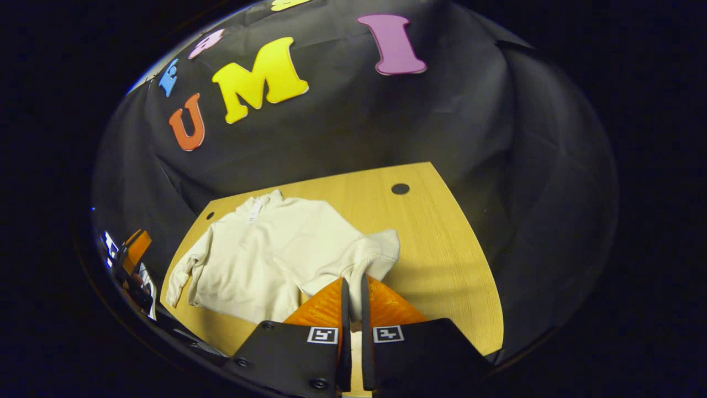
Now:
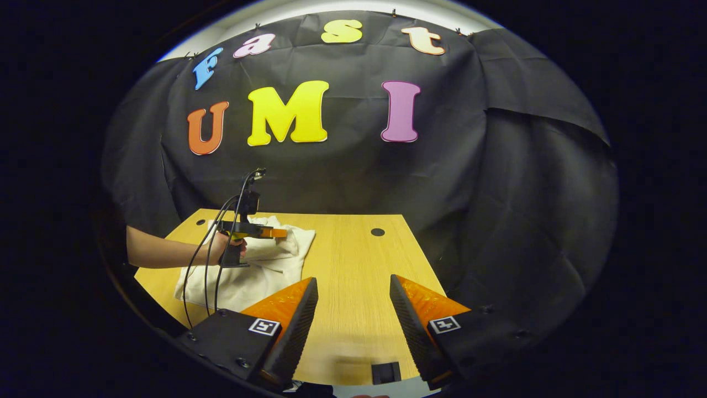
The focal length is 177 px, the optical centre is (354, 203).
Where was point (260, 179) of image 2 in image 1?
[254, 154]
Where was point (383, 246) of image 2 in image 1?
[408, 207]
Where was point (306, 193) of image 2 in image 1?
[306, 156]
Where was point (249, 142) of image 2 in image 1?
[229, 121]
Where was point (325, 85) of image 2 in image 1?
[288, 39]
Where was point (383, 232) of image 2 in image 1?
[407, 188]
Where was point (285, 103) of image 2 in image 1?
[250, 70]
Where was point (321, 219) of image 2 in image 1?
[329, 183]
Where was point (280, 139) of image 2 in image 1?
[258, 106]
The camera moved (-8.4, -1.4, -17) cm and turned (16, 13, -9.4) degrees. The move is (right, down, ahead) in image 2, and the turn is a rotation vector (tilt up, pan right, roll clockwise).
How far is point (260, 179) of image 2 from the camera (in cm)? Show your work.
In image 1: (254, 154)
Lens distortion: too large to triangulate
Depth ≈ 73.4 cm
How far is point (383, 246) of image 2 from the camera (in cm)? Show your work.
In image 1: (408, 207)
Lens distortion: too large to triangulate
Depth ≈ 62.0 cm
